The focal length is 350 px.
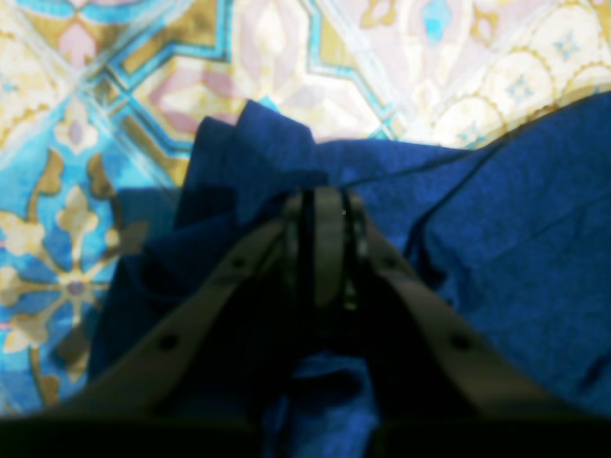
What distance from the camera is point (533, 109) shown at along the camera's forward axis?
138 mm

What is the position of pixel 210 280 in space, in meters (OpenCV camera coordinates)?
(-0.022, 0.012, 0.083)

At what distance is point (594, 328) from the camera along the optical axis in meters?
0.143

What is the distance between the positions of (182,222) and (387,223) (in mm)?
72

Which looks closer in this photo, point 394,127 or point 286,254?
point 286,254

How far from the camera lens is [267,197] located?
0.390 feet

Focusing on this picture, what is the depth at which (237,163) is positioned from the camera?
11.7 cm

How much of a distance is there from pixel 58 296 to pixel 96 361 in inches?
1.02

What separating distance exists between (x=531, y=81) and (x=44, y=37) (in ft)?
0.579

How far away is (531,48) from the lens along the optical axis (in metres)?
0.135

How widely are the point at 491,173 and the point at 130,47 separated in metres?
0.134

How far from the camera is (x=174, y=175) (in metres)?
0.122

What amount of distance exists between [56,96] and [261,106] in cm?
6.5

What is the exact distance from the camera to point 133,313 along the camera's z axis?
0.119 m

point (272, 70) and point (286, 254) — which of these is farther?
point (272, 70)

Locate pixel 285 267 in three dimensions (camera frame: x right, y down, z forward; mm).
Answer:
(-5, 11, 96)

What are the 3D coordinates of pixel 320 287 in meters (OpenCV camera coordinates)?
(0.004, 0.017, 0.097)

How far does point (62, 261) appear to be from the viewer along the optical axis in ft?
0.398

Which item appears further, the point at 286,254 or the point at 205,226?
the point at 205,226

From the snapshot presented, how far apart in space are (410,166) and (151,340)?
0.336 ft

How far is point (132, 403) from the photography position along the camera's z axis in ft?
0.173
